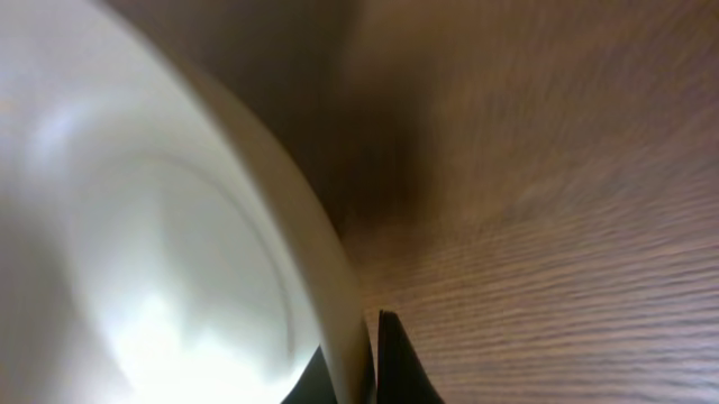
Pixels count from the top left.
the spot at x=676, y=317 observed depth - 11 cm.
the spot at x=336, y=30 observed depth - 15 cm.
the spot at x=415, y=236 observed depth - 15 cm.
